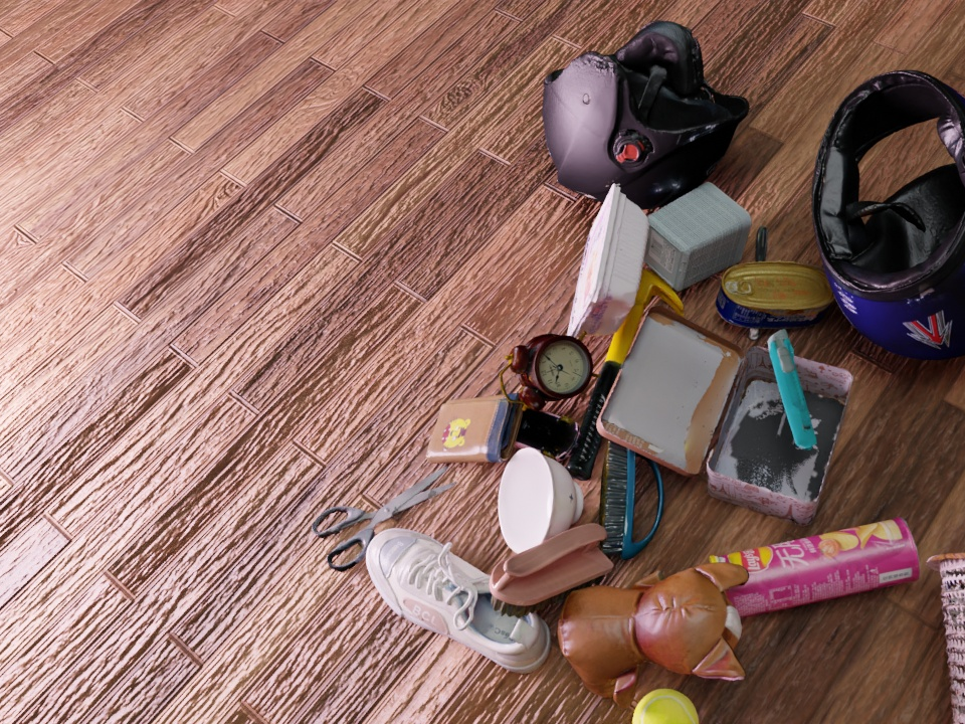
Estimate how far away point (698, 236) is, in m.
1.14
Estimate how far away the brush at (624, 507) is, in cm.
104.7
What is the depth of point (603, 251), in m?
1.10
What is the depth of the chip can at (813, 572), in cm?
98.0
